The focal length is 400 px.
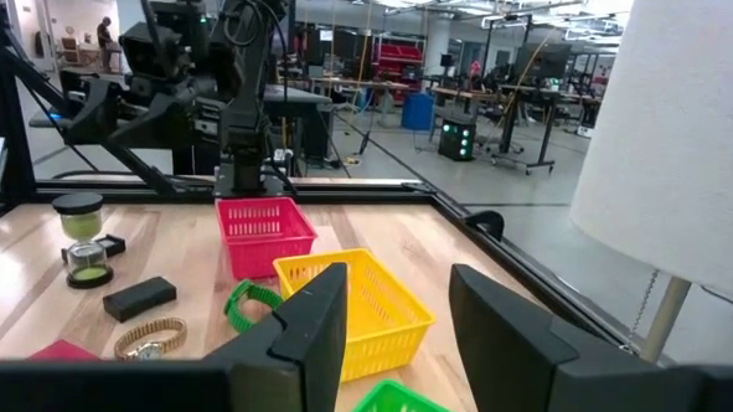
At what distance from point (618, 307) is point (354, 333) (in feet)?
7.167

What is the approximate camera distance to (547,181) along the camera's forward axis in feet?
14.088

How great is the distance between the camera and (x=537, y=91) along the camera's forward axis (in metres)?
3.988

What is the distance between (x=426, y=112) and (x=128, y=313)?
4700mm

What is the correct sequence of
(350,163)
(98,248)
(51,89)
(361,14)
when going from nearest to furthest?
1. (98,248)
2. (51,89)
3. (350,163)
4. (361,14)

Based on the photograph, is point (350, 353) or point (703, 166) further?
point (350, 353)

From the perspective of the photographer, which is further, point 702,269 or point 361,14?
point 361,14

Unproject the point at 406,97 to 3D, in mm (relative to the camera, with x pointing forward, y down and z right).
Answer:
(4803, -1285, 469)

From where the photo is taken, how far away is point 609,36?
4327 millimetres

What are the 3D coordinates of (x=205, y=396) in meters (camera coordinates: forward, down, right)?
(0.035, 0.017, -0.014)

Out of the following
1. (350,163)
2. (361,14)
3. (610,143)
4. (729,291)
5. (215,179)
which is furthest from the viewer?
(361,14)

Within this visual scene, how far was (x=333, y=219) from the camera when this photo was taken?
715 millimetres

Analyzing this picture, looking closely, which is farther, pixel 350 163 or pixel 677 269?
pixel 350 163

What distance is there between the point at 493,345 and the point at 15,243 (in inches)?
25.96

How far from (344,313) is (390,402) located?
0.698 feet

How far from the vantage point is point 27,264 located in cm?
47.6

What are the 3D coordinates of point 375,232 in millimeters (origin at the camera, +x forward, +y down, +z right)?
(673, 45, 14)

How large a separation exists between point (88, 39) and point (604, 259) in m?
4.716

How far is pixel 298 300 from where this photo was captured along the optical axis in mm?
81

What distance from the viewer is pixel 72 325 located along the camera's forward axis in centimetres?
38.4

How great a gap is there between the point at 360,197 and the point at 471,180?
3401 millimetres

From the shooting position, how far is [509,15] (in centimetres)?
437.2

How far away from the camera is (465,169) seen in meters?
4.414
